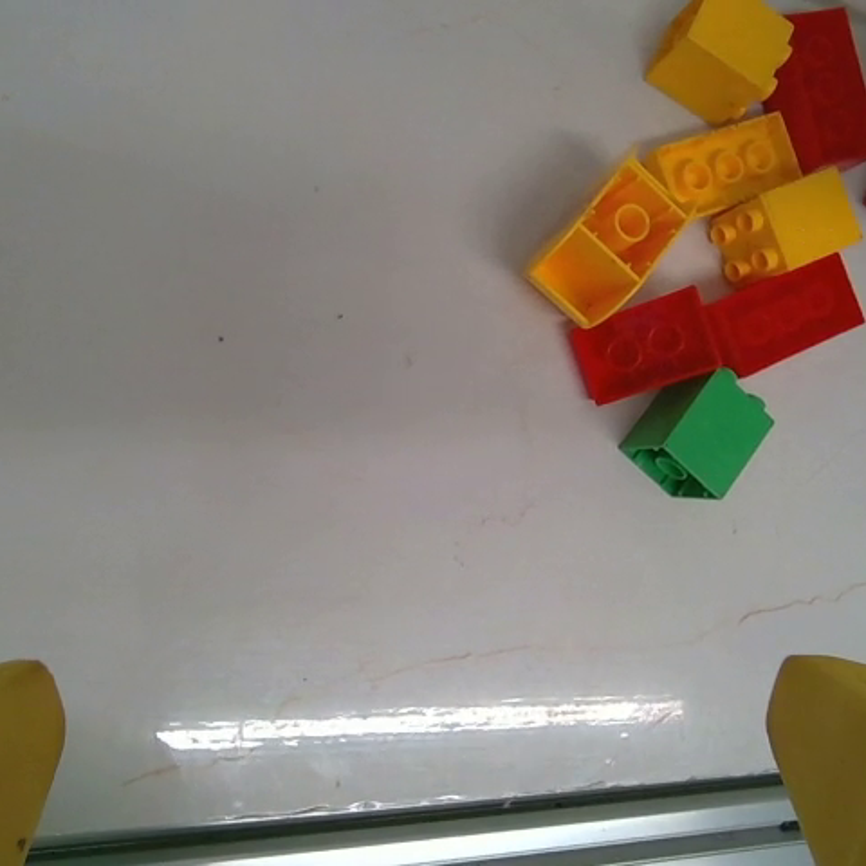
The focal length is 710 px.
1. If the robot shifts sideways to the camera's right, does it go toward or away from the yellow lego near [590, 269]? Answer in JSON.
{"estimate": "toward"}
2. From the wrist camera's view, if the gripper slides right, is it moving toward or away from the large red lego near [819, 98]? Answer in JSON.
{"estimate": "toward"}
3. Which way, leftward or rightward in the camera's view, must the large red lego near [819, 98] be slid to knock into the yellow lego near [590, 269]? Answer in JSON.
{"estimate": "leftward"}
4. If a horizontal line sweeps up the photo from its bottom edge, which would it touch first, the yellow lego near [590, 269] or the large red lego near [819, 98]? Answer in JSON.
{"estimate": "the yellow lego"}
